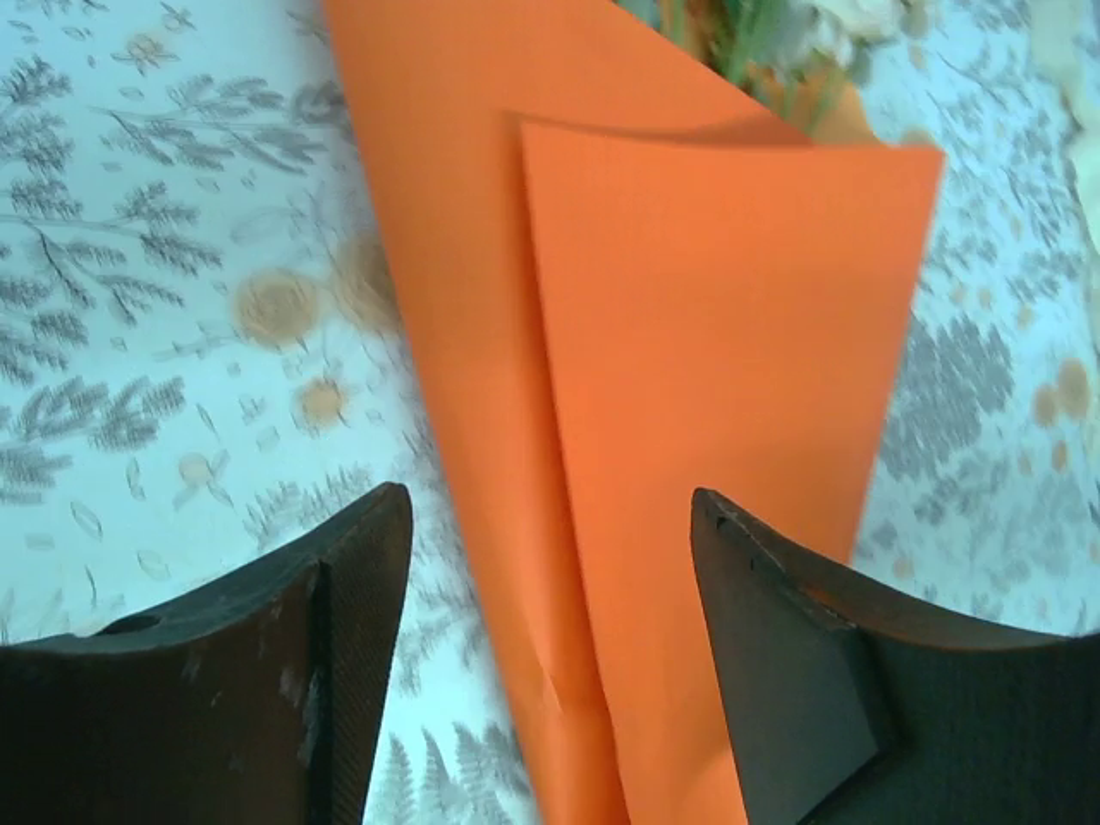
1. Which side of the cream flower located at (277, 305) would you tap to send it away from the middle of the picture, right or left?
Right
2. If the cream flower located at (277, 305) were knocked straight sideways toward the farther of the photo's left and right edges, which edge would it head for, left or right?
Right
